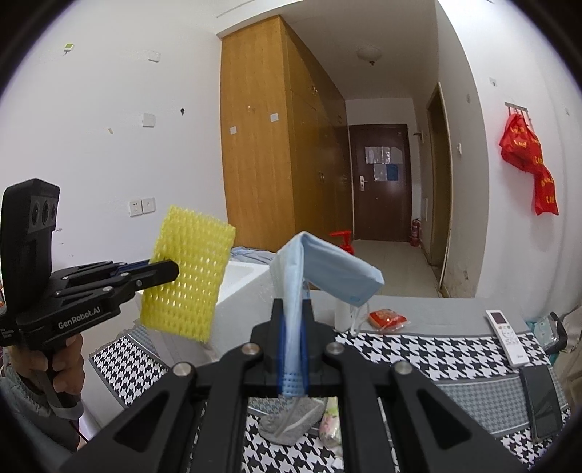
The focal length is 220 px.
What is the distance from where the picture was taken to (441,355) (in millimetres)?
297

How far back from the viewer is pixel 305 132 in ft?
5.357

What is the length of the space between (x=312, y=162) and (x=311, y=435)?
1877 mm

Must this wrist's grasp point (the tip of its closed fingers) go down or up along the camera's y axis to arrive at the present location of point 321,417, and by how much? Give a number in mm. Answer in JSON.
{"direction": "down", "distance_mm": 185}

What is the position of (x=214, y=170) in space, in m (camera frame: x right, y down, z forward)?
(-0.584, -0.589, 1.561)

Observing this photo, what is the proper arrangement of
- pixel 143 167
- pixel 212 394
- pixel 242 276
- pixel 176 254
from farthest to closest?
pixel 143 167 → pixel 242 276 → pixel 176 254 → pixel 212 394

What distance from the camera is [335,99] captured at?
2606 mm

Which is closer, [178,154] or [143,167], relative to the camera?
[143,167]

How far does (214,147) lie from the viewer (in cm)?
151.6

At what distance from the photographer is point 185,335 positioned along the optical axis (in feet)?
0.559

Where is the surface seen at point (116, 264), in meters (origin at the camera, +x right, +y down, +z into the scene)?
(-0.156, 0.015, 0.154)

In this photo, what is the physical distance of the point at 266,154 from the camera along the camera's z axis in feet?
4.807

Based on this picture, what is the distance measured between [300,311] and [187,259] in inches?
4.94

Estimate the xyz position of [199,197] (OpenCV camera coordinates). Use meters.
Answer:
(-0.648, -0.357, 1.452)

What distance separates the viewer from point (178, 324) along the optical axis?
0.550ft

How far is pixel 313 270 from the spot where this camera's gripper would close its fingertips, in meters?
0.028

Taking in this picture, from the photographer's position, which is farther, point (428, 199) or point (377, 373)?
point (428, 199)

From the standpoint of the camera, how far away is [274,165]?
1463 mm

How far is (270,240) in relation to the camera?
165.3cm

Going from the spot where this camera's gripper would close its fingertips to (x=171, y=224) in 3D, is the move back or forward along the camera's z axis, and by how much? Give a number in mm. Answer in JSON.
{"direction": "forward", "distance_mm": 43}

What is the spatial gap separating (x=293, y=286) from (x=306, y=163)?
5.630 ft

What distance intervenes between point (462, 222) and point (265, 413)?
1806 mm

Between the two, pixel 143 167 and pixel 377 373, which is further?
pixel 143 167

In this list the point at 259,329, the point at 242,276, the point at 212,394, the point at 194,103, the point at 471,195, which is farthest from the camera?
the point at 194,103

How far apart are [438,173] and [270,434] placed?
111.08 inches

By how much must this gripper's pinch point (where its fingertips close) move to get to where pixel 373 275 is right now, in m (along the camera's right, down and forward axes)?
(0.054, -0.018, 0.012)

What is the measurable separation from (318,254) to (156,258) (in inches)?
5.24
